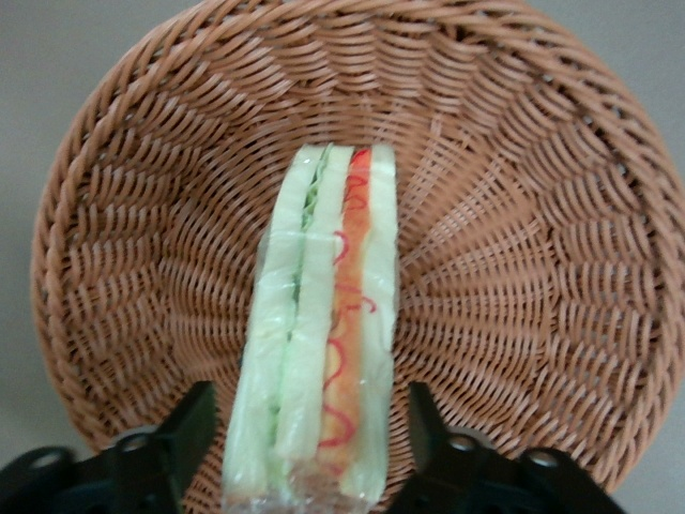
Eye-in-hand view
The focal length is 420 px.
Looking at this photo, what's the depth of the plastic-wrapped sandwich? It's about 12.1 cm away.
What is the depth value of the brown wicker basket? Depth: 21.2 cm.
